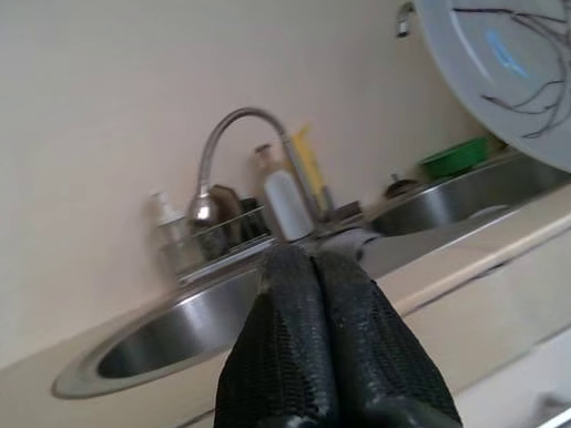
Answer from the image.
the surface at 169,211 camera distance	31.2 in
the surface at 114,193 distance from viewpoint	31.9 in
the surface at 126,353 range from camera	24.3 in
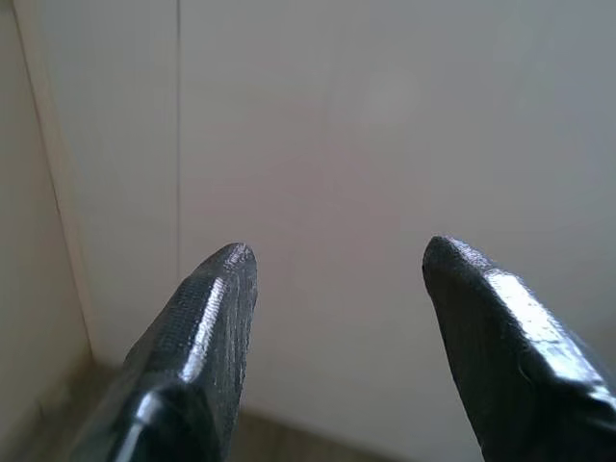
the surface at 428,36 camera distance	16.1 in
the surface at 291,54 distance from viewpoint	17.6 in
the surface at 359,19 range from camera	16.3 in
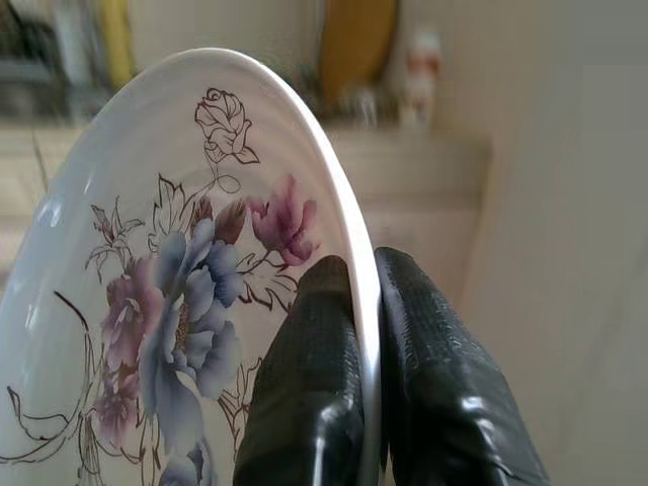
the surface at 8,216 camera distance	15.4 in
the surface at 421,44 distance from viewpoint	24.0 in
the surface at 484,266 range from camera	23.9 in
